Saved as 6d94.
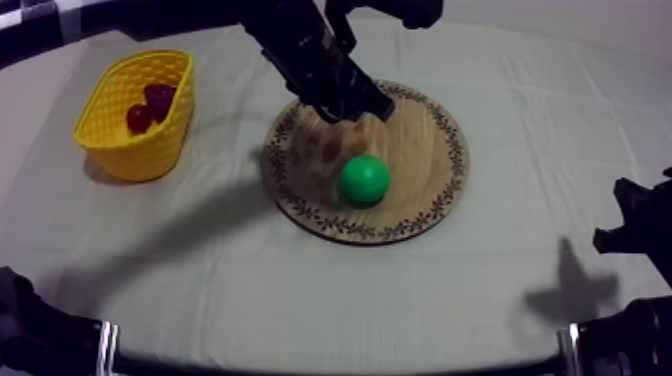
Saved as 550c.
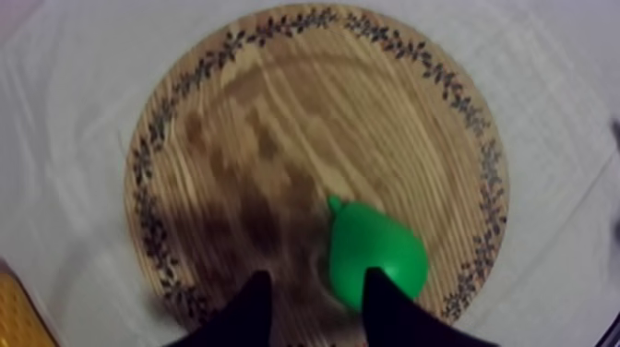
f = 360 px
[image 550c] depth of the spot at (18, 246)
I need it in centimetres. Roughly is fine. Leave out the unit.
30
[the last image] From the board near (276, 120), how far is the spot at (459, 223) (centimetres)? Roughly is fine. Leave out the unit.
18
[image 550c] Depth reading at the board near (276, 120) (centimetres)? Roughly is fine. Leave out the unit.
31
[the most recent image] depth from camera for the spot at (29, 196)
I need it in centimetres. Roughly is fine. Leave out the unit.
31
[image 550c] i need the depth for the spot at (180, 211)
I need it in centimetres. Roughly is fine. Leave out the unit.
30
